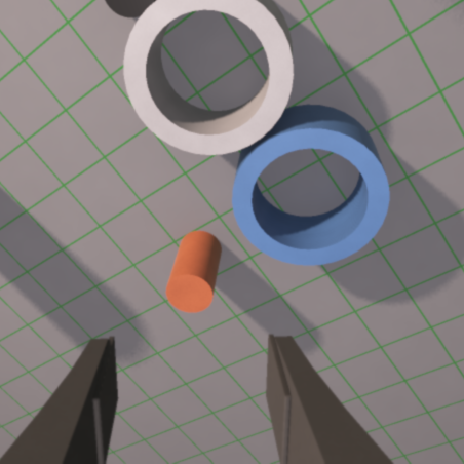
1. Does the direction the gripper faces take it within 2 inches of the cylinder at 194,272?
no
2. Am I, at my fingertips, closer than 30 inches to the roll of tape at 188,117?
yes
3. Estimate the left/right move needed to align the gripper with the roll of tape at 323,228. Reply in plain English.
Centering the tool tip on the roll of tape at 323,228 calls for a sideways translation of 4 inches to the right.
4. From where this photo was taken, how far away is the cylinder at 194,272? Reply in plain English.
The scene depth at the cylinder at 194,272 is 15 inches.
5. How far apart sideways are the gripper tips and the point at 381,244, and in what direction? Reply in plain English.
Relative to the jaws, the side-to-side position of the point at 381,244 is 6 inches to the right.
6. you're the gripper. is the point at 3,180 less than 10 inches from your fingertips?
no
